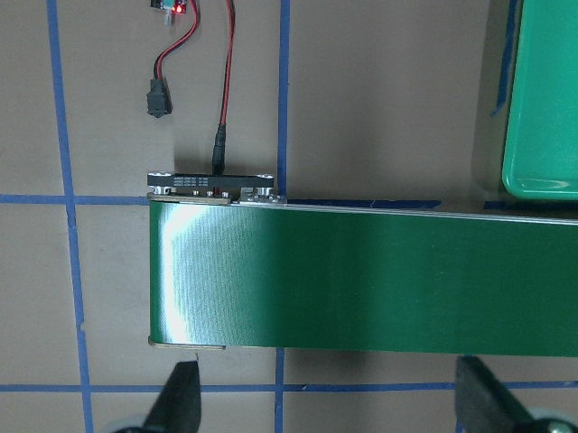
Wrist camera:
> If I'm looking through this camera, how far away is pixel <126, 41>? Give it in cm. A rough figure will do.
About 44 centimetres.
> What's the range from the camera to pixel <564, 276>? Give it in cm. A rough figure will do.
About 44 centimetres.
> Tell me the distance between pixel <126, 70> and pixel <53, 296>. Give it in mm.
About 277 millimetres.
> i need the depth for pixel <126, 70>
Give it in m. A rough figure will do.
About 0.45 metres.
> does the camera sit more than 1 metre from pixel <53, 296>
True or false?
False.
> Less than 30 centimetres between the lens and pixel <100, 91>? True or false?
False.
